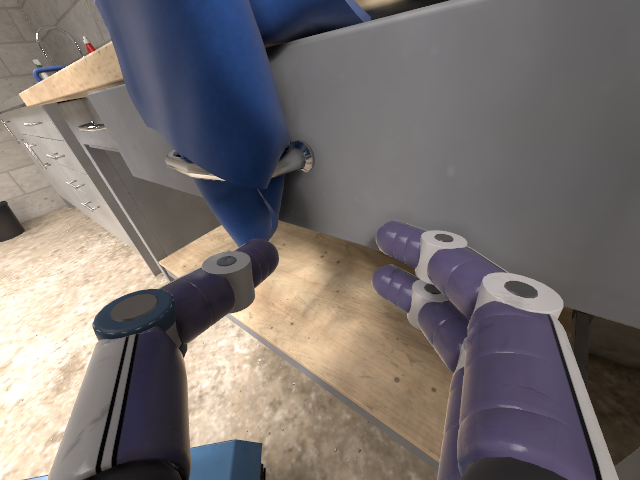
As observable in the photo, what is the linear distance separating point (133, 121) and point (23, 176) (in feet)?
11.035

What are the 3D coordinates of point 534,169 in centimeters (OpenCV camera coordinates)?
(8.1, -2.7, 10.1)

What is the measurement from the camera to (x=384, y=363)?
622 mm

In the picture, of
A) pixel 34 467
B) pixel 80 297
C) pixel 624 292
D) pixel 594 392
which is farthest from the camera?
pixel 80 297

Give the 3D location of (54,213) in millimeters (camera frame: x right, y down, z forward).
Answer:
(-2613, -261, 2634)

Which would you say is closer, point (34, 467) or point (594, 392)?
point (594, 392)

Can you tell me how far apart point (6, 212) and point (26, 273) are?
0.951 metres

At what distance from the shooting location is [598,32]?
7.5cm

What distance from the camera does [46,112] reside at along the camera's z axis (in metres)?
1.016

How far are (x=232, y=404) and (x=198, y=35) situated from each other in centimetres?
97.4

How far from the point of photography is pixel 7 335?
126.9 cm

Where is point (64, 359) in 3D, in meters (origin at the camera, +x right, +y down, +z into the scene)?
(-1.046, 0.489, 1.095)

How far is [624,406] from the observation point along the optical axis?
68.6cm

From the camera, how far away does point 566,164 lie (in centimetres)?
9.4

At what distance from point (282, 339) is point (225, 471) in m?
0.283

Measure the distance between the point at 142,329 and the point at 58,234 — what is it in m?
2.969

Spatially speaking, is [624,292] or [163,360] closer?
[163,360]

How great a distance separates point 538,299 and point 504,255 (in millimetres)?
67

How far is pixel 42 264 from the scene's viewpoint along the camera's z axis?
1800mm

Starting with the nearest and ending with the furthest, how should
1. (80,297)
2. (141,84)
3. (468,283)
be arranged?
(468,283) < (141,84) < (80,297)

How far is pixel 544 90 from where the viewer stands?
0.289 feet

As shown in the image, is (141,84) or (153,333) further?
(141,84)

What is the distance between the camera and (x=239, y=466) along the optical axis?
1.810ft
